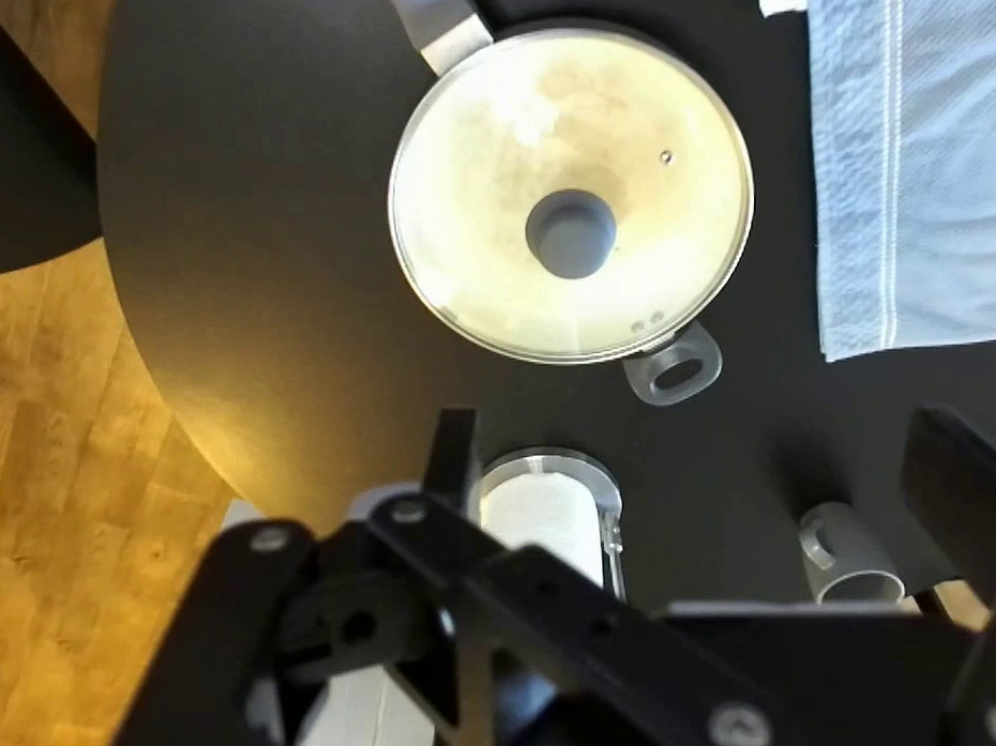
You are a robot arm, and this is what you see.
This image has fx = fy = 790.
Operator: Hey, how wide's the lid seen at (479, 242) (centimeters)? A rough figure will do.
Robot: 27 cm
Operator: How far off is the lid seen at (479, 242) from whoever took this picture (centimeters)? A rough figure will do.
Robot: 65 cm
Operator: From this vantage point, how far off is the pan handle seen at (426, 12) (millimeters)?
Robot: 530 mm
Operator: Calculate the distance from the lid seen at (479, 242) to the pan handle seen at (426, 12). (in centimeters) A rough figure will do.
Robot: 18 cm
